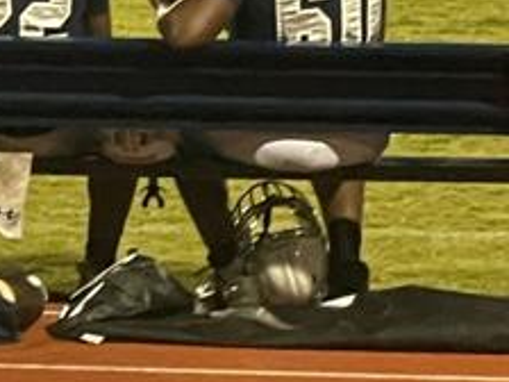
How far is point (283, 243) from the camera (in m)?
9.492
